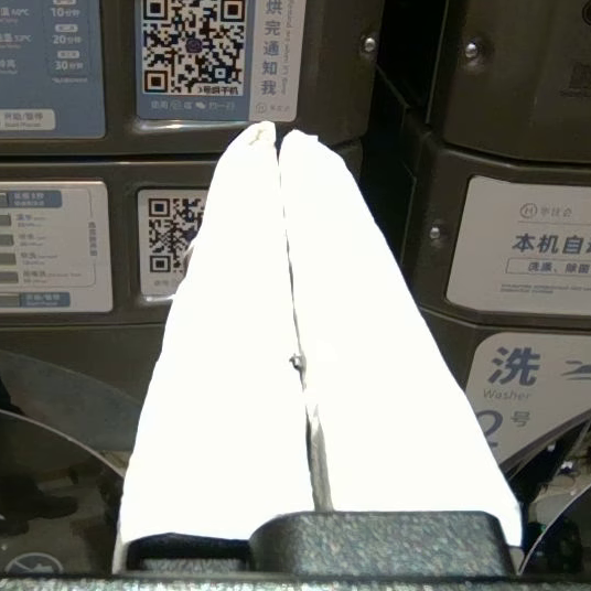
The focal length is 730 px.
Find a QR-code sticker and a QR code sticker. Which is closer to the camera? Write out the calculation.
QR-code sticker: pixel (169, 208), depth: about 48.8 cm
QR code sticker: pixel (193, 24), depth: about 42.9 cm
Compare the depths: 42.9 < 48.8
Closer to the camera: QR code sticker
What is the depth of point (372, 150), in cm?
55.5
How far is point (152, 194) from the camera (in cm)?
48.1
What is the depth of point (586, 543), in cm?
66.3
